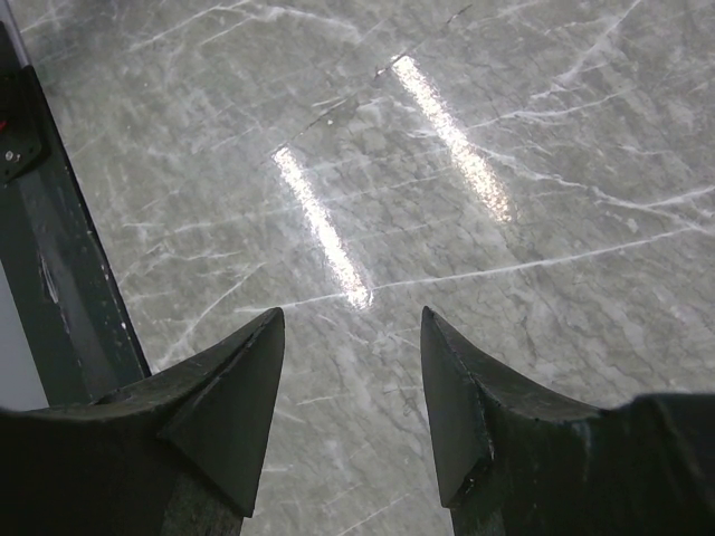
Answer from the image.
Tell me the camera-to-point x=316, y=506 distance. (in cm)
About 32.9 cm.
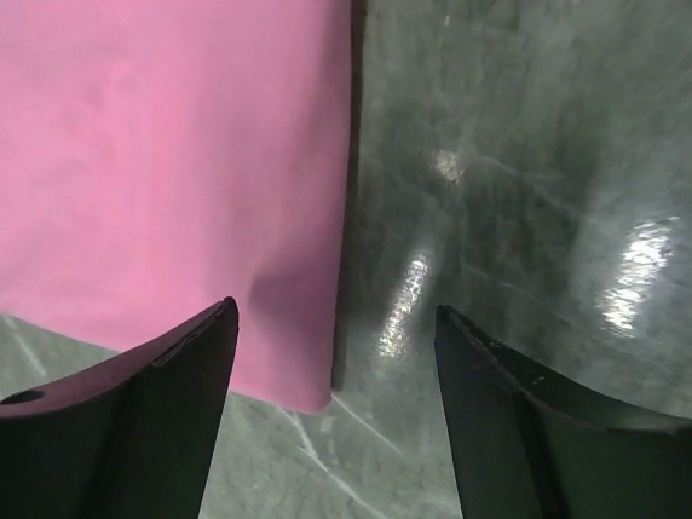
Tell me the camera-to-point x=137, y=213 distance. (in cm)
About 18.6 cm.
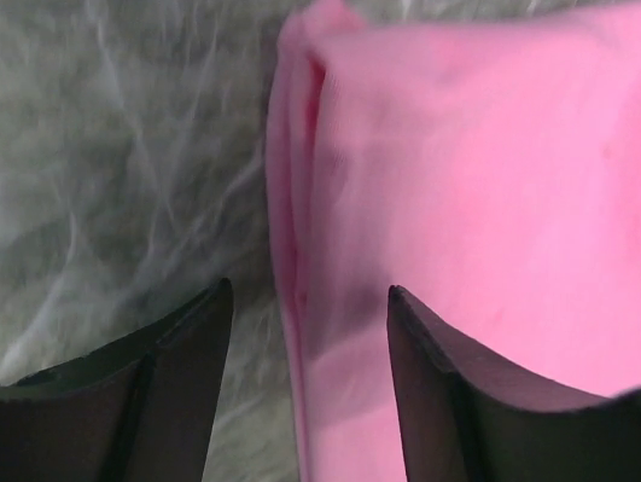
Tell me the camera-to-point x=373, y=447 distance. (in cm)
About 18.3 cm.
